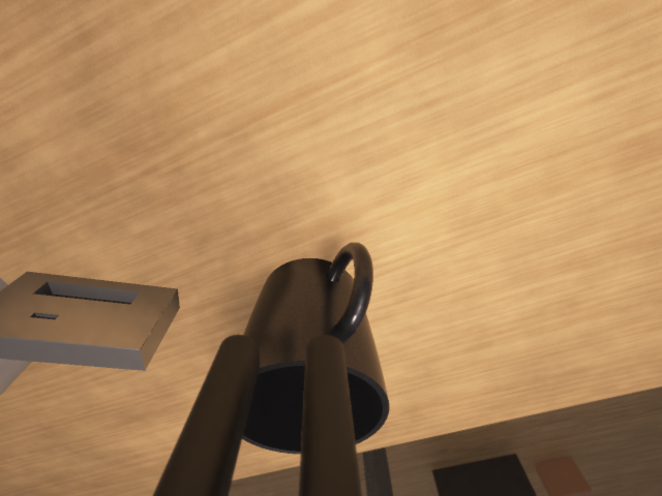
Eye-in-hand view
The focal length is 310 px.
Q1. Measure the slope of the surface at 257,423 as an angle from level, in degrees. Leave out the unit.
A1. 89

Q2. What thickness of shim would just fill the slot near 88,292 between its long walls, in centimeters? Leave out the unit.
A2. 1.4

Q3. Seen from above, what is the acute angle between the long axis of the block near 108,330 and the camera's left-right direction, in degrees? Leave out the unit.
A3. 10

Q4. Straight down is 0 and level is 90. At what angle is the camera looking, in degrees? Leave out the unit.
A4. 33

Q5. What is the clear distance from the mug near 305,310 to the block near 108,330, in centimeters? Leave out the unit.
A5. 6.0

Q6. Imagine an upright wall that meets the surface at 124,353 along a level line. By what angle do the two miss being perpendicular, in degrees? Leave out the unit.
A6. 1

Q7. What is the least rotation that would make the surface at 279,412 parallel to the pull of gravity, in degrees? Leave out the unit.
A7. 2

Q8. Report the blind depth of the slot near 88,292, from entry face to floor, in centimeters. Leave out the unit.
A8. 1.2

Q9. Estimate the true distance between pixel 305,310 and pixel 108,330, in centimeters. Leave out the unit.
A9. 13.3

